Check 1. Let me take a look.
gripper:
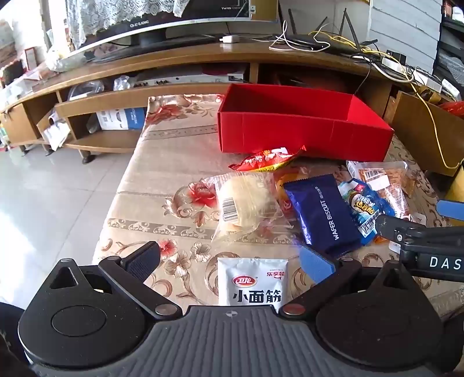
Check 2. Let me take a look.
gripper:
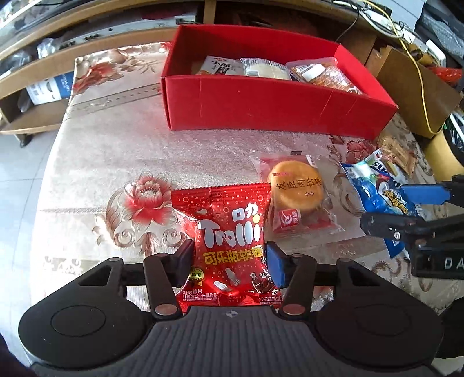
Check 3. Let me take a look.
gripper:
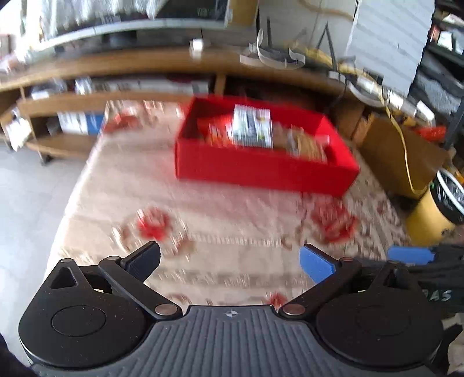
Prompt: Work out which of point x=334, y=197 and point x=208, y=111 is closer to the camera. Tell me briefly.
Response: It's point x=334, y=197.

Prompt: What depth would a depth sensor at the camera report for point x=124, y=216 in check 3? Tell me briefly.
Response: I'd say 258 mm.

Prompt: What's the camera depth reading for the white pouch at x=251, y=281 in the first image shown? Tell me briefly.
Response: It's roughly 199 mm from the lens.

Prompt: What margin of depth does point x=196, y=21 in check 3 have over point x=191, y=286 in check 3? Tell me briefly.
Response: About 268 mm.

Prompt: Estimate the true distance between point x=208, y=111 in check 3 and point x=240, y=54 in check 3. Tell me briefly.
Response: Roughly 266 mm.

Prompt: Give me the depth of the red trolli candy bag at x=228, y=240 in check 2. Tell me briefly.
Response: Around 144 mm.

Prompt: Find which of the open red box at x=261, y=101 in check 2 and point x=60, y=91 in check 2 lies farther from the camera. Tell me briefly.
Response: Point x=60, y=91 in check 2 is the more distant one.

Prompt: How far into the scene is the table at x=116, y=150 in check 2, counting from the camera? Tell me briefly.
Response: About 206 mm from the camera.

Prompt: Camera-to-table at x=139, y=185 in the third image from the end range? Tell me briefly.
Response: Looks like 305 mm.

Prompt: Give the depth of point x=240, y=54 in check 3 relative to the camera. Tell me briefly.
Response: The camera is 526 mm from point x=240, y=54 in check 3.

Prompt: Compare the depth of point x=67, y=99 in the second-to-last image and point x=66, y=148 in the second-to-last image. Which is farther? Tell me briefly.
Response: My answer is point x=67, y=99 in the second-to-last image.

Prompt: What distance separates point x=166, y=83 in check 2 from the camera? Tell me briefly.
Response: Roughly 172 mm.

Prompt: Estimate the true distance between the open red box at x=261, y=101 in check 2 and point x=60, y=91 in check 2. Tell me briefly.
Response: 606 mm

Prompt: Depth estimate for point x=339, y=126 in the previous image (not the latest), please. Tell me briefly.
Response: Close to 239 mm.

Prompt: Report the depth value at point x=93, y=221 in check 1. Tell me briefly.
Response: Around 598 mm.

